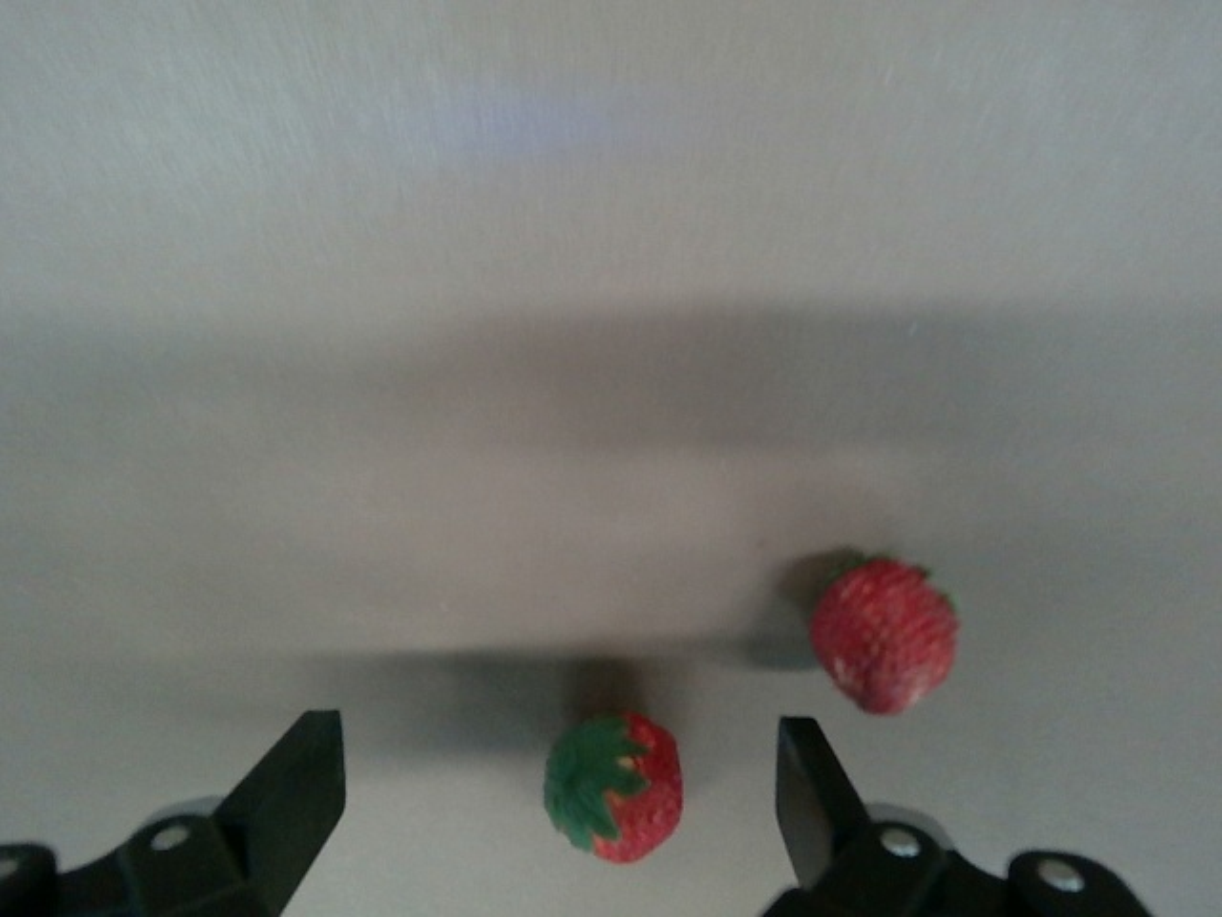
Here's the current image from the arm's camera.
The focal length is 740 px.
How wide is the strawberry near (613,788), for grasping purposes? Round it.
3 cm

